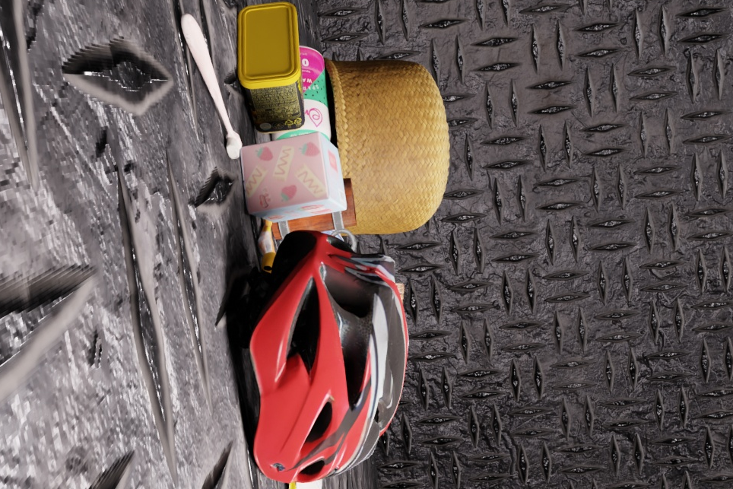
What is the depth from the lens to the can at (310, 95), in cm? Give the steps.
Opposite edges: (301, 45), (301, 135)
True span parallel to the image plane ≈ 13.5 cm
Span in the image = 135 - 45 = 90 px
Focal length ≈ 700 px
Distance = focal length × true span / span in the image = 700 × 13.5 / 90 = 105.0 cm
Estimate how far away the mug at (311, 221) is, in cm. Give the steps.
Opposite edges: (272, 225), (355, 204)
True span parallel to the image plane ≈ 11.6 cm
Span in the image = √((355 - 272)² + (225 - 204)²) = 86 px
Distance = focal length × true span / span in the image = 700 × 11.6 / 86 = 94.4 cm
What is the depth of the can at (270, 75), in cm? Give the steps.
Opposite edges: (263, 3), (272, 132)
True span parallel to the image plane ≈ 16.2 cm
Span in the image = √((272 - 263)² + (132 - 3)²) = 129 px
Distance = focal length × true span / span in the image = 700 × 16.2 / 129 = 87.9 cm
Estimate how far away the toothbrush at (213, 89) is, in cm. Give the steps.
Opposite edges: (186, 13), (238, 158)
True span parallel to the image plane ≈ 14.0 cm
Span in the image = √((238 - 186)² + (158 - 13)²) = 154 px
Distance = focal length × true span / span in the image = 700 × 14.0 / 154 = 63.6 cm
